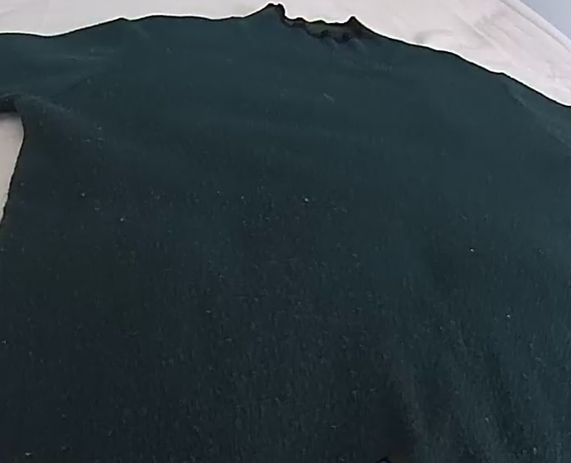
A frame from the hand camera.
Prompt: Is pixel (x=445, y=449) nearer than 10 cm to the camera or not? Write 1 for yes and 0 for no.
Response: 0

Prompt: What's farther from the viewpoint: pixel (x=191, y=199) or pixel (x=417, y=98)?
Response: pixel (x=417, y=98)

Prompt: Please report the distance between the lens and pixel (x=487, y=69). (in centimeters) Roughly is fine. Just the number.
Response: 46

